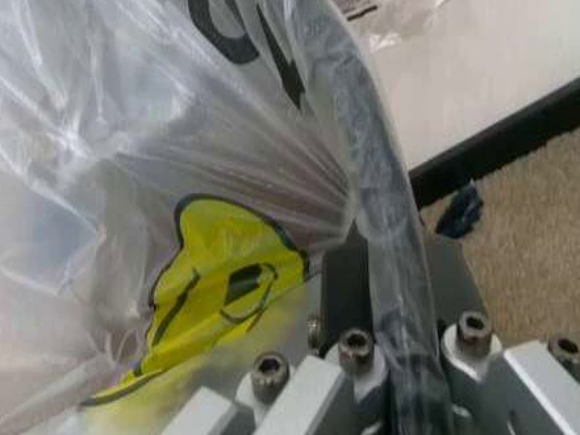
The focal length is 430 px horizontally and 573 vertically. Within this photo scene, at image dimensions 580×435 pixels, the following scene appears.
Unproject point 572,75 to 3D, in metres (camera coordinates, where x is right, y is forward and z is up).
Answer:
(0.306, 0.432, 0.116)

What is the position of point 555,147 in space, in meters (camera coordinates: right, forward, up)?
(0.307, 0.464, 0.061)

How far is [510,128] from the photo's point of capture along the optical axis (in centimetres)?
46.5

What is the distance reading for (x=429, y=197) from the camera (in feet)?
1.729

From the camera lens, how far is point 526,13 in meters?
0.399

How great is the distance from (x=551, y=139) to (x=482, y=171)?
0.269 ft

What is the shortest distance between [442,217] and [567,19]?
20.8 centimetres

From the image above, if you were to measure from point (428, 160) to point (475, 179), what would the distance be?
0.205 feet

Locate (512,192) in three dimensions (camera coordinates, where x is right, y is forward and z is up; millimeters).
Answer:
(260, 474, 22)

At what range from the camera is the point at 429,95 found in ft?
1.494

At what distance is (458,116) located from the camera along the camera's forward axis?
1.540ft

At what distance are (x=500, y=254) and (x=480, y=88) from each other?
139mm

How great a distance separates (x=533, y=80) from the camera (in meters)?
0.439

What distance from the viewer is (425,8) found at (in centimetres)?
37.4

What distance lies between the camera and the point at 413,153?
1.640 ft

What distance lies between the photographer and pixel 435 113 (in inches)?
18.42
